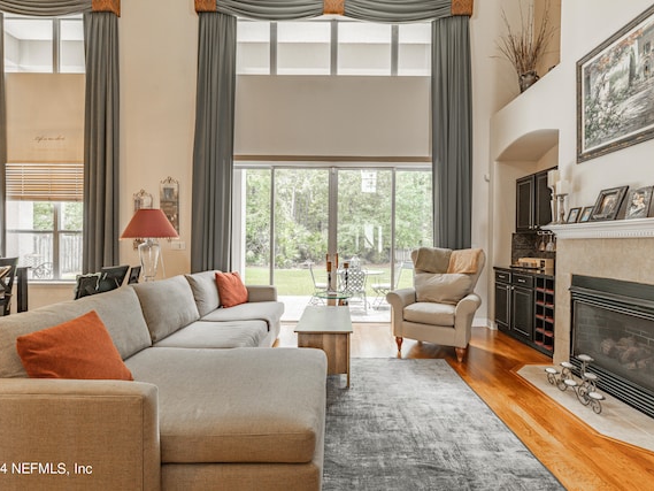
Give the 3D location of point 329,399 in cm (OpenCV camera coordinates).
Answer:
(2, 111, 288)

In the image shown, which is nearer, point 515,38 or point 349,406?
point 349,406

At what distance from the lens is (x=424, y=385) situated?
10.4 feet

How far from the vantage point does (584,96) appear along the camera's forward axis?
135 inches

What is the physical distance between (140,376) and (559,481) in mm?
2122

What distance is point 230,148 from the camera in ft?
17.8

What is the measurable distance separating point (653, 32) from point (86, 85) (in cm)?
614

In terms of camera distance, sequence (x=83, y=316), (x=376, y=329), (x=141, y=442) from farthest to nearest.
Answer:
(x=376, y=329), (x=83, y=316), (x=141, y=442)

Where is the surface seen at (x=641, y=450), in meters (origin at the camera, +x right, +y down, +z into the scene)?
(1.74, 1.13, 2.19)

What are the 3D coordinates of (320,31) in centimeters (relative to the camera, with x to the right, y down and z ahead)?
(-10, -303, 567)

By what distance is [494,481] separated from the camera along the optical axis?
74.9 inches

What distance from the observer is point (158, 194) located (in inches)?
218

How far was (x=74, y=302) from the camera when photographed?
2129 millimetres

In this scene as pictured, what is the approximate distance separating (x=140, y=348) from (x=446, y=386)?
2262mm

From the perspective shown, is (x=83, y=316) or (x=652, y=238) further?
(x=652, y=238)

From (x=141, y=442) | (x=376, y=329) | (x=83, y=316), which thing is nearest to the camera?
(x=141, y=442)

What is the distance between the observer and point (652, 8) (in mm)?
2636

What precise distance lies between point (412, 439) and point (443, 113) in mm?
4319

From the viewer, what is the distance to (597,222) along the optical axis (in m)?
3.00

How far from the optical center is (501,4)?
5.40 meters

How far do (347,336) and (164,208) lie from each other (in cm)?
365

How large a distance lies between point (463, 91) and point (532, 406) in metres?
4.09

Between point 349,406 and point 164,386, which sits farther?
point 349,406
